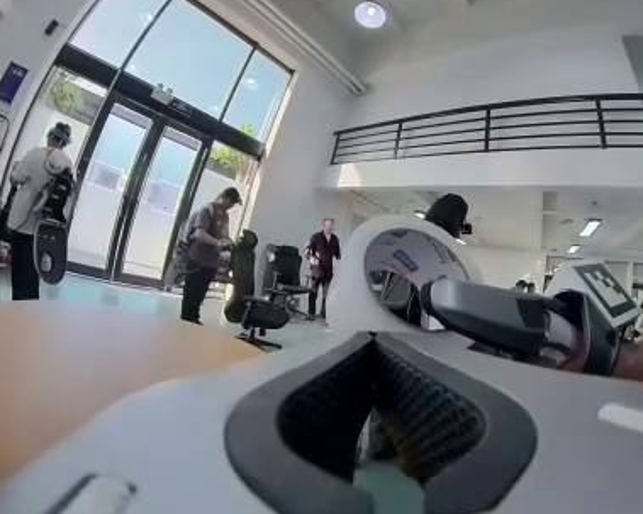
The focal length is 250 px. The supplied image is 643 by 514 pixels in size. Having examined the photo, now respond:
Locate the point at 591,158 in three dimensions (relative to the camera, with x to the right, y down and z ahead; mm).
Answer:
(3022, -1014, 1768)

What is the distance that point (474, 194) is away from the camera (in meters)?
3.08

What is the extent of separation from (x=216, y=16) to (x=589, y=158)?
5.84m

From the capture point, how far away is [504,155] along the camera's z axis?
2525 mm

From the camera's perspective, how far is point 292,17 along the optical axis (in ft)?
11.04

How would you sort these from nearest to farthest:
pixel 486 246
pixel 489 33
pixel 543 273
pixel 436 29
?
pixel 489 33, pixel 436 29, pixel 543 273, pixel 486 246

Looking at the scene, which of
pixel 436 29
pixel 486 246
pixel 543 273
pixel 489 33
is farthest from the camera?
pixel 486 246

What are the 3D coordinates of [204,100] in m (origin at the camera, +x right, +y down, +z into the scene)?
(-1.903, -2.312, 3.430)

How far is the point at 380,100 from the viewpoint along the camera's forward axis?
13.698ft

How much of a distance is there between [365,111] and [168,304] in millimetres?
4623

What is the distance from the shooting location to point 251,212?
403.5cm

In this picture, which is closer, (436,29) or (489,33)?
(489,33)

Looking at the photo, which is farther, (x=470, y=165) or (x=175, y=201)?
(x=175, y=201)

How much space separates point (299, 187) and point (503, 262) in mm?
4964

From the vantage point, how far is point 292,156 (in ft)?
14.20

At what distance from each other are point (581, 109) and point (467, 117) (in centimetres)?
159.2

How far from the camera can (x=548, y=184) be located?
2.15 metres

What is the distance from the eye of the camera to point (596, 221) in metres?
2.29

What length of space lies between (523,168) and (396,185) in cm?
182.5

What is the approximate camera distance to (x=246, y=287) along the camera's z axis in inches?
95.71

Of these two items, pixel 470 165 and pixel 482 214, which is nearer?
pixel 470 165

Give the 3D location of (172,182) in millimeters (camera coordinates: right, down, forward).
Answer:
(-2189, -1001, 3451)

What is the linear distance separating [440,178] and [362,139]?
74.24 inches
